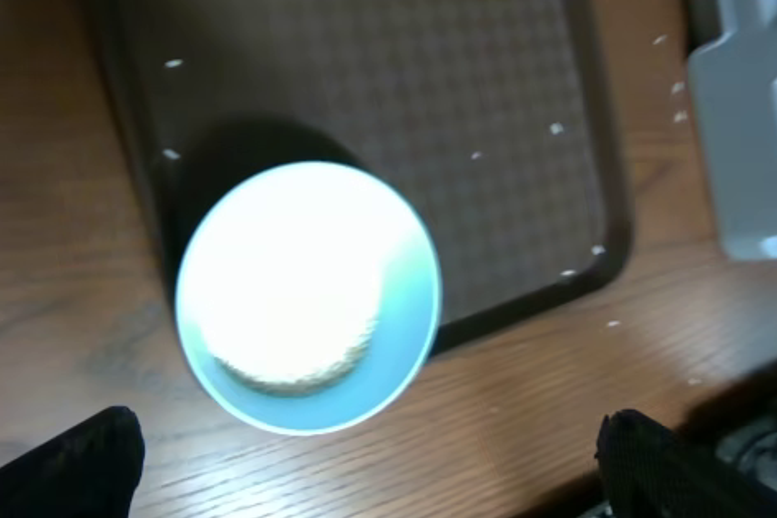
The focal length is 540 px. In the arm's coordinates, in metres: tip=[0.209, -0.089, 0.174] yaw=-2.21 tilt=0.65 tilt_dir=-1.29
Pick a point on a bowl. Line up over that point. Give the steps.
Bowl: at (308, 204)
Going straight down, the gripper lands at: (222, 335)
Gap right in the picture ≈ 0.038 m
Gap up in the picture ≈ 0.062 m
Picture right, in the arm's axes = (cos(yaw), sin(yaw)) = (cos(-2.21), sin(-2.21)) = (-0.597, -0.803)
Picture up, in the arm's axes = (-sin(yaw), cos(yaw)) = (0.803, -0.597)
Move = gap right × picture right + gap up × picture up = 0.038 × (-0.597, -0.803) + 0.062 × (0.803, -0.597) = (0.027, -0.068) m
Target = tip + move = (0.209, -0.089) + (0.027, -0.068) = (0.236, -0.157) m
Length of the move = √(0.027² + (-0.068)²) = 0.073 m
Lined up already (within 0.02 m)? 0.073 ≥ 0.02, so no
